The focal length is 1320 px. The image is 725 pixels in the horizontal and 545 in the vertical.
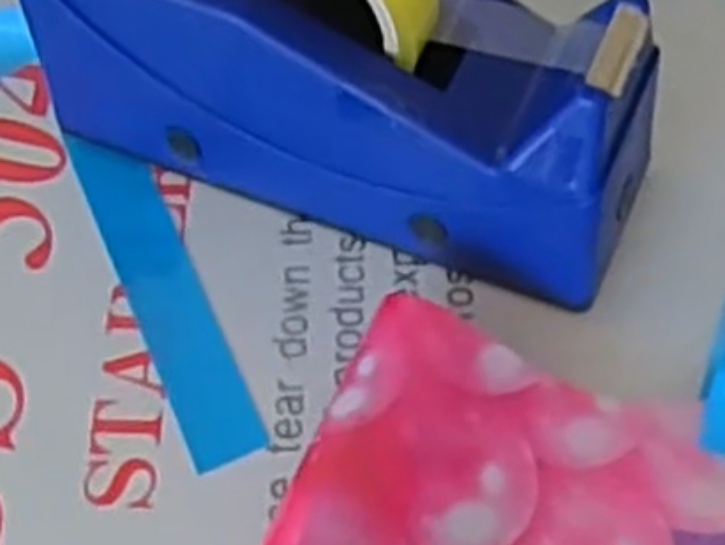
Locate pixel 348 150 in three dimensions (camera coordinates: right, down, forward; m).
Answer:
(-0.005, -0.039, 0.420)

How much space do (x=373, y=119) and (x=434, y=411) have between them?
0.09m

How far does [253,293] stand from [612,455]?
13.3 cm

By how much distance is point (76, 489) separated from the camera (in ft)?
1.39

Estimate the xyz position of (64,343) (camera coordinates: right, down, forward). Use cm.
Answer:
(-9.9, 2.3, 44.8)

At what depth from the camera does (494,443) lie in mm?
407

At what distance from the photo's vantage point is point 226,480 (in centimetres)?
42.2

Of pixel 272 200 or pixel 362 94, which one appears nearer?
pixel 362 94

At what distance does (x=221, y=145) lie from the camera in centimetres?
45.1

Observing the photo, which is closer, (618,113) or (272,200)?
(618,113)

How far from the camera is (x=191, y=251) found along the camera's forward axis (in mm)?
464

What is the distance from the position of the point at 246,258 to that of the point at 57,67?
3.70 inches

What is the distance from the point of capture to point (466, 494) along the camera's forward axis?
1.312ft

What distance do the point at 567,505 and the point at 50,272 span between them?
194 millimetres

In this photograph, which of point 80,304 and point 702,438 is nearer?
point 702,438

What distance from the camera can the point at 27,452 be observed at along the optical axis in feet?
1.42

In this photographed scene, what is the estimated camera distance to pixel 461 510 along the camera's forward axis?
0.40 metres

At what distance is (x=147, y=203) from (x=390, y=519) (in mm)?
153

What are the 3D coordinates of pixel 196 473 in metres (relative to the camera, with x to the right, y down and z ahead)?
(-0.052, 0.063, 0.424)

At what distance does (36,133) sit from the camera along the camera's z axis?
0.49 metres

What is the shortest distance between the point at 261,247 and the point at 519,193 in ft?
0.35
